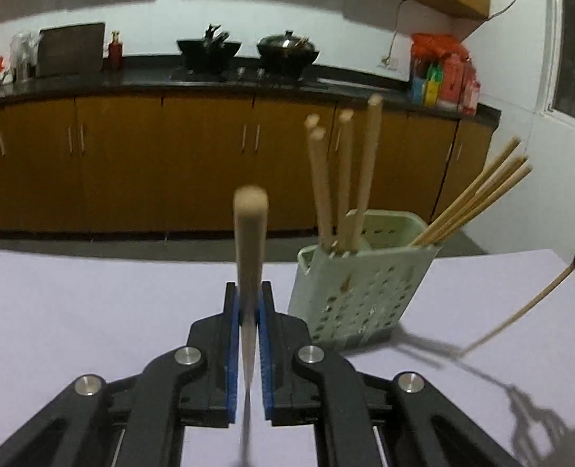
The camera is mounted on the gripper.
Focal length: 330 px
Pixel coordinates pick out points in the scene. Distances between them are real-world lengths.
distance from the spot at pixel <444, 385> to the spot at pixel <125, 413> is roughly three hundred sixty-seven millimetres
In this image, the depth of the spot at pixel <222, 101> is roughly one thousand two hundred forty-four millimetres.
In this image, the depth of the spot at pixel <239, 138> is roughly one thousand three hundred forty-eight millimetres.
